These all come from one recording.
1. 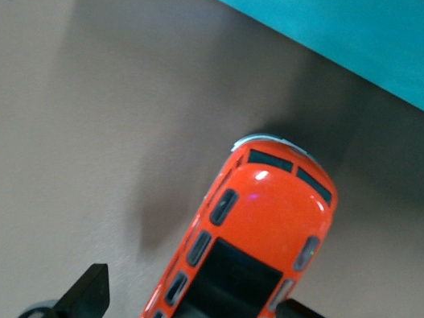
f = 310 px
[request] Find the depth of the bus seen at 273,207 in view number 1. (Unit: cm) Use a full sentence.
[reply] The range from the camera to the bus seen at 273,207 in view number 1 is 11 cm.
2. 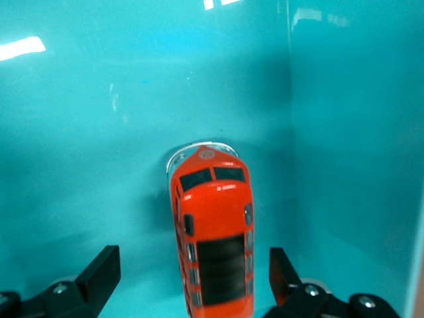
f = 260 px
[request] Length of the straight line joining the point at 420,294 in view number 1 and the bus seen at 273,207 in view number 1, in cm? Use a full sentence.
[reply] The vector from the point at 420,294 in view number 1 to the bus seen at 273,207 in view number 1 has a length of 12 cm.
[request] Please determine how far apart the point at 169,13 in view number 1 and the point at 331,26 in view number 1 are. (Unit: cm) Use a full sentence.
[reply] The 3D distance between the point at 169,13 in view number 1 and the point at 331,26 in view number 1 comes to 9 cm.
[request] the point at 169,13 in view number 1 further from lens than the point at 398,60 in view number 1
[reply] Yes
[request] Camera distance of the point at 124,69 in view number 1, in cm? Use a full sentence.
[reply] The distance from the camera to the point at 124,69 in view number 1 comes out to 17 cm.
